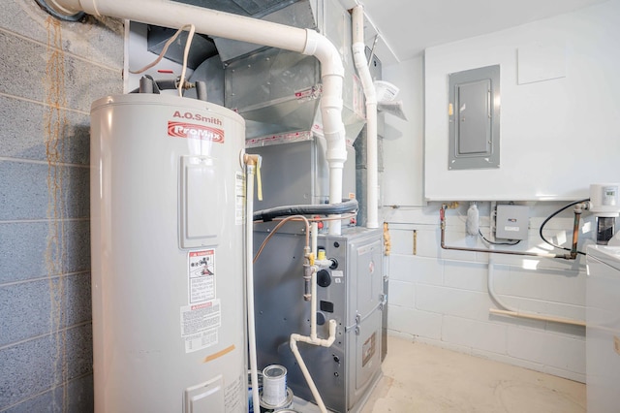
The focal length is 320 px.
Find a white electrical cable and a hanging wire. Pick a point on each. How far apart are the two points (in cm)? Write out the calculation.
White electrical cable: at (185, 57), depth: about 96.2 cm
Hanging wire: at (166, 49), depth: about 98.9 cm
Offset in the image plane: about 7.8 cm
Depth offset = 98.9 - 96.2 = 2.7 cm
Distance = sqrt(offset in the image plane^2 + depth offset^2) = sqrt(7.8^2 + 2.7^2) = 8.3 cm
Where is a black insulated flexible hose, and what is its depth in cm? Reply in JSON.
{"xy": [307, 210], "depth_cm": 130.8}
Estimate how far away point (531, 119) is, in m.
1.89
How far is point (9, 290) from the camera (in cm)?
95.8
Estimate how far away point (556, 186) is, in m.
1.83
